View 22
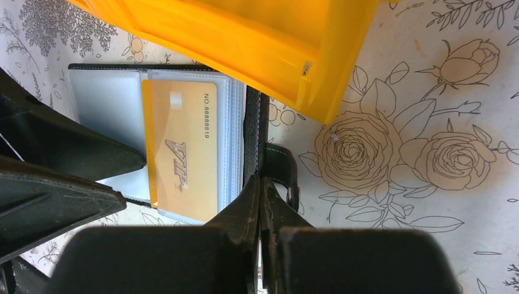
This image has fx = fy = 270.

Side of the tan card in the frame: left.
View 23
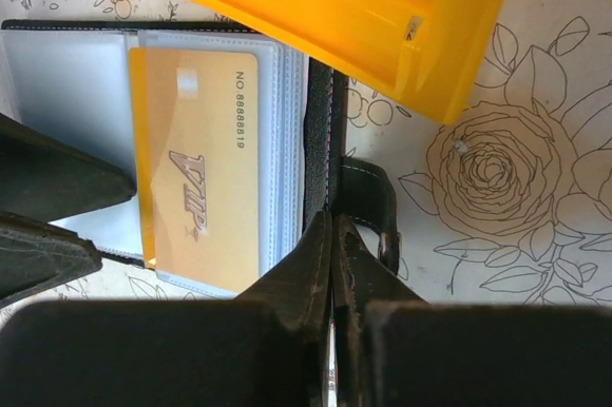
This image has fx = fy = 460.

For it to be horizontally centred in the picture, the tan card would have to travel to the right.
